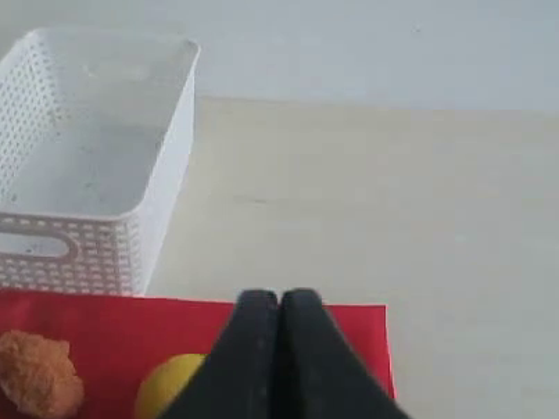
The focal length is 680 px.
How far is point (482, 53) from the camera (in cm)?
60.2
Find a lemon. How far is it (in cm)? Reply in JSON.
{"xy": [164, 383], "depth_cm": 34.7}
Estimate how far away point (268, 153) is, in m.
0.584
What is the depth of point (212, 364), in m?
0.090
